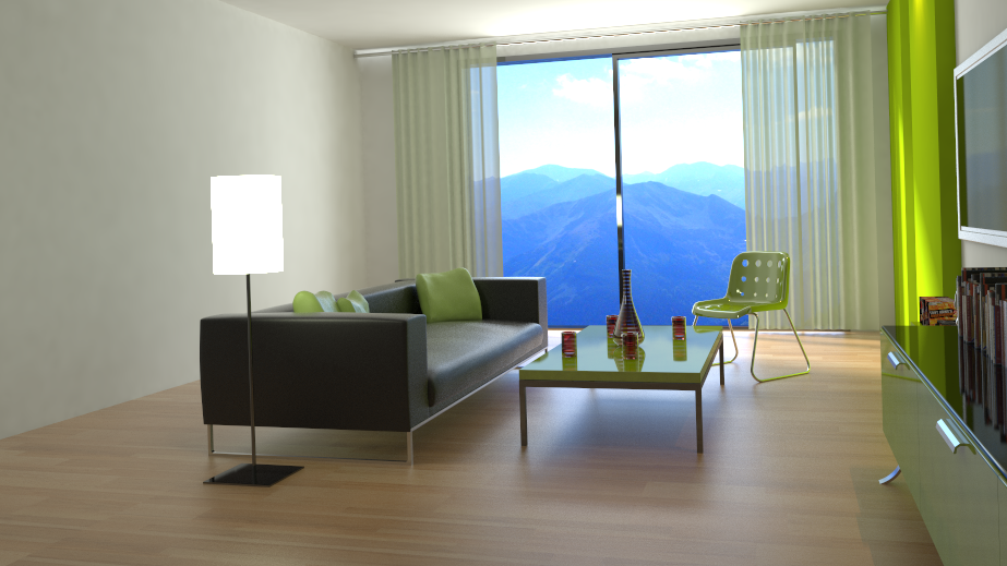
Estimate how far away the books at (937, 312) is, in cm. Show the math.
Edges: (919, 310), (956, 310)
True size ≈ 19.7 cm
Size in the image = 956 − 919 = 37 px
Focal length ≈ 970 px
Depth = focal length × true size / size in the image = 970 × 19.7 / 37 = 516.5 cm
